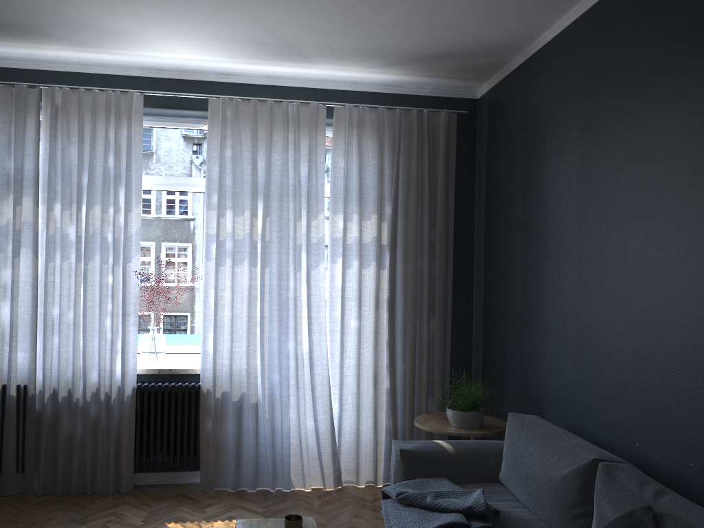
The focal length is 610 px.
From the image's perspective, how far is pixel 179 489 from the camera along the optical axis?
4.31 metres

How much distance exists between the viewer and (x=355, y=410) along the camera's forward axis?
4.47 m

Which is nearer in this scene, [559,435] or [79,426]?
[559,435]

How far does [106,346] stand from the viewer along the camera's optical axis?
4.20m

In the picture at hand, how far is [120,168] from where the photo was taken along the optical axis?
423cm

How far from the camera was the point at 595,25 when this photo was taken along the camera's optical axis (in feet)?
10.2

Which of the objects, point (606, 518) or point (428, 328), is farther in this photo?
point (428, 328)

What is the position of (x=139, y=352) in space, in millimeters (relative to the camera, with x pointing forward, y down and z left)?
(4613, 595, 1610)

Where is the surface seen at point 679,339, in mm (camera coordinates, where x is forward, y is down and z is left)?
(2442, 263, -1312)

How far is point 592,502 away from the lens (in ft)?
8.25

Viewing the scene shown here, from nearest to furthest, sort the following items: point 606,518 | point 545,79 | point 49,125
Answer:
point 606,518 < point 545,79 < point 49,125

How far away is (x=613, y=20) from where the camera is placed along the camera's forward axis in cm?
295

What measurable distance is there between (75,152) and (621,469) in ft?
12.5

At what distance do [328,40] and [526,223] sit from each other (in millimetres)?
1697

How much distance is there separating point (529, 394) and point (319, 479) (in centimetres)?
165

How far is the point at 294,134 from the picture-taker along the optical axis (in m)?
4.39

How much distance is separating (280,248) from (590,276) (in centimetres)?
214

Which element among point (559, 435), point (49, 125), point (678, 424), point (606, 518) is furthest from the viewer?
point (49, 125)

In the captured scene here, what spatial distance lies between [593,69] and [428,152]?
5.08ft

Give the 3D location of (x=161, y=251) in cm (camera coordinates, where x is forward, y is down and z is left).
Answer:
(464, -17, 145)

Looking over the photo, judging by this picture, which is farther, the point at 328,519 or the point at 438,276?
the point at 438,276

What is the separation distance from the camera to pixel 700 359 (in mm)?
2322

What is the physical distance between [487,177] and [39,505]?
3817mm
